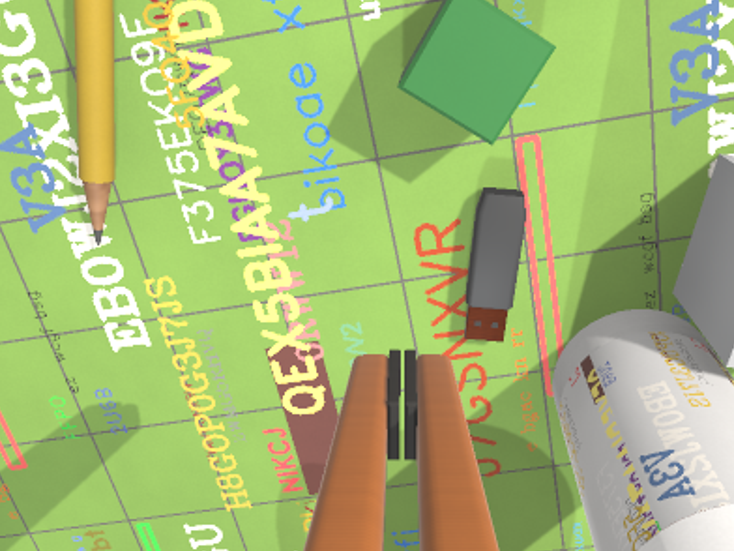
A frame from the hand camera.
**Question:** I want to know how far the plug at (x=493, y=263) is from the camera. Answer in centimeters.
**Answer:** 20.3 centimeters.

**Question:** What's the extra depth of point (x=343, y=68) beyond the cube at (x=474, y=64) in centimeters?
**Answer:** 3.0 centimeters.

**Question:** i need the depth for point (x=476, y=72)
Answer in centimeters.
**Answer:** 16.4 centimeters.

